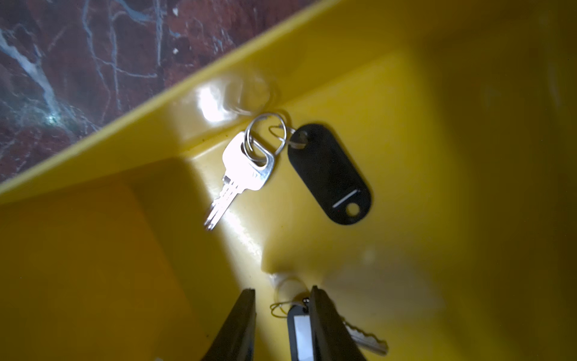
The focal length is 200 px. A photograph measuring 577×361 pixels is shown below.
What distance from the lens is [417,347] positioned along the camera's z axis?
10.7cm

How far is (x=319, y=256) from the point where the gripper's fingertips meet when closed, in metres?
0.026

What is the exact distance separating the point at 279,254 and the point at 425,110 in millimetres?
92

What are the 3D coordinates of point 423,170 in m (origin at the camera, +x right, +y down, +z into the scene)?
(0.064, -0.005, 0.091)

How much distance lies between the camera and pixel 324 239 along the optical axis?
10.2 cm

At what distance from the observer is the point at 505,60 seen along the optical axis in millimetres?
80

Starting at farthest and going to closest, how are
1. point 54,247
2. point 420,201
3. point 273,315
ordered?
point 273,315, point 420,201, point 54,247

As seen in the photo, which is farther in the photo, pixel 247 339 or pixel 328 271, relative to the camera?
pixel 328 271

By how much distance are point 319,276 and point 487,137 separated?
9.5 centimetres

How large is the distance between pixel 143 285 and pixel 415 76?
0.499 feet

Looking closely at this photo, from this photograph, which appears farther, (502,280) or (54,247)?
(502,280)

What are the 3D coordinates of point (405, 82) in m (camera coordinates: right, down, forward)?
(0.052, -0.039, 0.085)

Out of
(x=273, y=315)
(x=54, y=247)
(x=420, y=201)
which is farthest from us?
(x=273, y=315)

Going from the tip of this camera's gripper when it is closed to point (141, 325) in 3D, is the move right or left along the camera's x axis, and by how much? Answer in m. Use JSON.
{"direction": "left", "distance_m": 0.064}

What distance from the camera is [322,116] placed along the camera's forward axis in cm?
9.2

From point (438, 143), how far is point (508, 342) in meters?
0.100

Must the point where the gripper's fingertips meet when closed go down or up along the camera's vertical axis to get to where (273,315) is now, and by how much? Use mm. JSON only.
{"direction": "down", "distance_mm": 20}

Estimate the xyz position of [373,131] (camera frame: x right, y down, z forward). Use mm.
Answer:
(41, -21, 90)

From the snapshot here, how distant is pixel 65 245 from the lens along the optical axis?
7.6 centimetres

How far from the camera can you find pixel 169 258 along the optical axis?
0.380 feet

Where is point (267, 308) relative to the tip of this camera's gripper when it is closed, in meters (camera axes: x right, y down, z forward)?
(-0.008, 0.016, 0.019)

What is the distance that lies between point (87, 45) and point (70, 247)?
0.091m

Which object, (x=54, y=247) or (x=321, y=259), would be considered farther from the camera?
(x=321, y=259)

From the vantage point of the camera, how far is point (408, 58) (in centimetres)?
8.3

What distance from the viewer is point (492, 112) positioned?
84 millimetres

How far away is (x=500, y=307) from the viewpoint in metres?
0.098

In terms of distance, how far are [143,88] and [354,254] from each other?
0.131 meters
